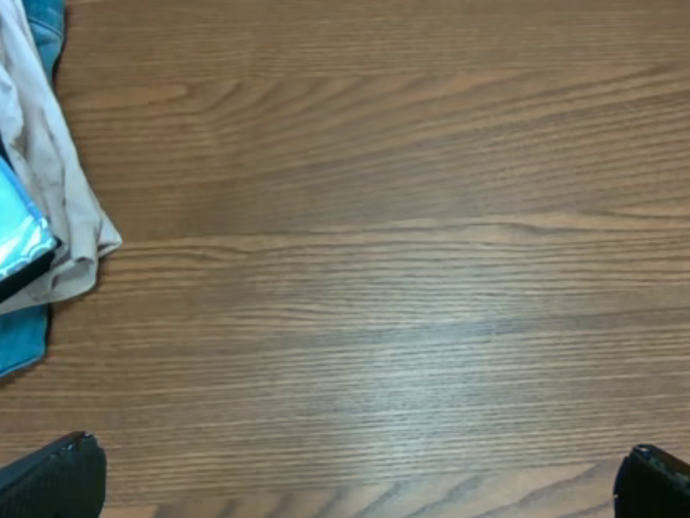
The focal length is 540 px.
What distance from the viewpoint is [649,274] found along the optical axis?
35.5 cm

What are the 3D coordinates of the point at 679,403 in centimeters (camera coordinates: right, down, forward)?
(20.7, 9.0, 32.5)

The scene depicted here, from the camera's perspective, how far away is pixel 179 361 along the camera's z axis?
1.088ft

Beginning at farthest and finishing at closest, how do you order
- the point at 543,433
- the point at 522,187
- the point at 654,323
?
the point at 522,187, the point at 654,323, the point at 543,433

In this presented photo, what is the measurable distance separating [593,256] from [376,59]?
0.704ft

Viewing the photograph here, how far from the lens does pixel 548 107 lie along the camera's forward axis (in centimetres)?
40.1

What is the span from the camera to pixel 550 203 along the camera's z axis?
1.223 ft

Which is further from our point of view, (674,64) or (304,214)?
(674,64)

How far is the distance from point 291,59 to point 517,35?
17.8 cm

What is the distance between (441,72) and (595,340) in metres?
0.223

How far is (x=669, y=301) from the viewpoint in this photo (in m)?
0.348

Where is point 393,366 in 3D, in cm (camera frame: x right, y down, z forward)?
(3.0, 6.6, 33.2)

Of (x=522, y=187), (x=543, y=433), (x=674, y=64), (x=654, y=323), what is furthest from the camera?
(x=674, y=64)

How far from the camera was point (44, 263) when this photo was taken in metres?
0.281

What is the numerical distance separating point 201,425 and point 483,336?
180mm

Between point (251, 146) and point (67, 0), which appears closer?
point (251, 146)

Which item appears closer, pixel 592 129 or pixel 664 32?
pixel 592 129

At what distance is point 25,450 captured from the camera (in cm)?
31.3

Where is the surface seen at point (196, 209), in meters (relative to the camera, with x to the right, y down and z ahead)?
(-0.099, -0.033, 0.368)

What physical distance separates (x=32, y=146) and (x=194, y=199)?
9.9 cm

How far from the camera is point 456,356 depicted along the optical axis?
33.4cm

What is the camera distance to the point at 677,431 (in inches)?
12.56
